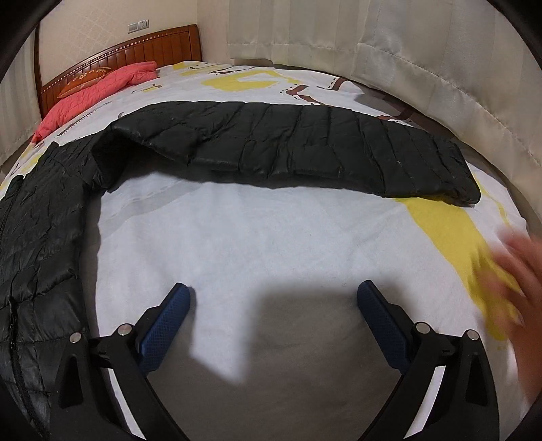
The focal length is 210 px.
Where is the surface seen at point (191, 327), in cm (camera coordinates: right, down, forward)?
(-4.2, 5.0, 9.0)

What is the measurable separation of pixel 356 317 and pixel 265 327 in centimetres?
4.7

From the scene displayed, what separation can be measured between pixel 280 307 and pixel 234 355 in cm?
3.4

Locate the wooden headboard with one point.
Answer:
(136, 51)

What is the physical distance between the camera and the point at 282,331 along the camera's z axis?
0.092m

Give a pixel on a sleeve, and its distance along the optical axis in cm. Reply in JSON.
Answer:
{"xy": [305, 146], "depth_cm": 16.0}

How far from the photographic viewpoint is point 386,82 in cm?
24.8

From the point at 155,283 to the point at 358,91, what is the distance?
18.78 inches

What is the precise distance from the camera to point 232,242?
12.4cm

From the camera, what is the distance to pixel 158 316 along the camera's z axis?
0.238 ft

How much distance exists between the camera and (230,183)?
0.516 feet

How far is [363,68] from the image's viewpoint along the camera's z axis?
26.1 cm

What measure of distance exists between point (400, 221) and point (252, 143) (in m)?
0.132

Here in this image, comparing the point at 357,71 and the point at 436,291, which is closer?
the point at 436,291

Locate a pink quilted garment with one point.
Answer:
(98,88)

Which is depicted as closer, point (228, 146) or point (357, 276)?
point (357, 276)

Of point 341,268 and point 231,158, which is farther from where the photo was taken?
point 231,158

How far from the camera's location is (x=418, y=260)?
0.114 m

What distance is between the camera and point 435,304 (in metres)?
0.095

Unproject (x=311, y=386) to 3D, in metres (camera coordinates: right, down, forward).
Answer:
(0.017, 0.072, 0.074)
